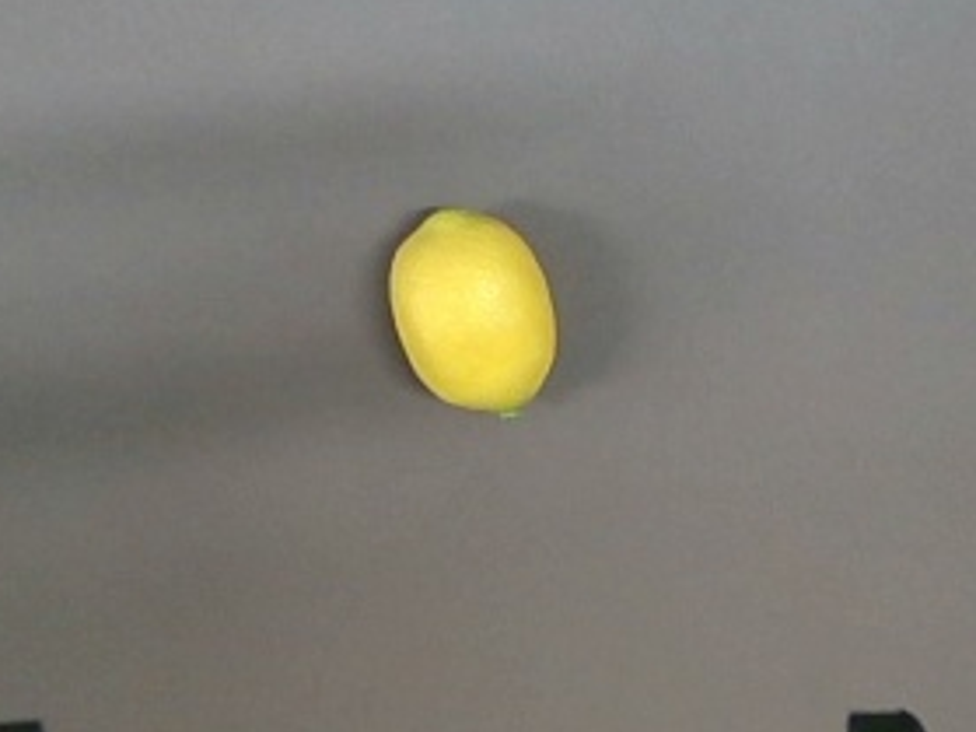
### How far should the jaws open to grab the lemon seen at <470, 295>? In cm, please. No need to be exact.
around 8 cm

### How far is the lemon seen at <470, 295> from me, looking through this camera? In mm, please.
around 522 mm

